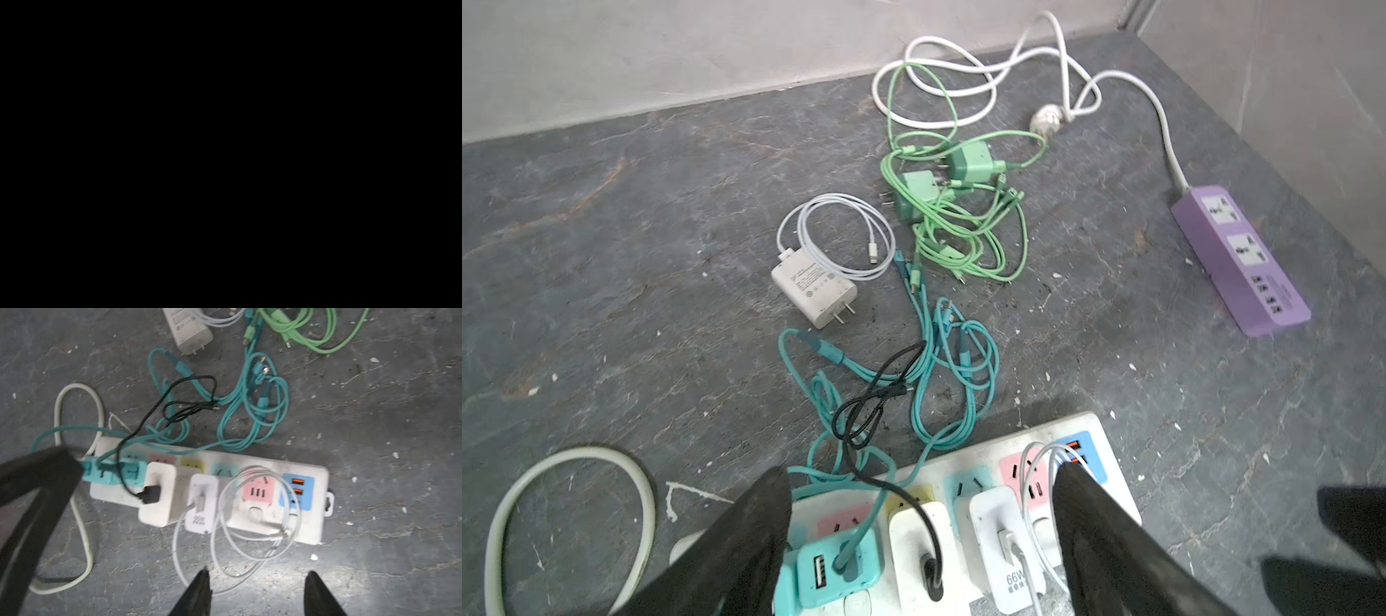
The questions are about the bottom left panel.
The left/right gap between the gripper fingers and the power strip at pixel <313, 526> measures 6.0 centimeters right.
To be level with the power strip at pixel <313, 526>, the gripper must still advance 10.8 centimeters.
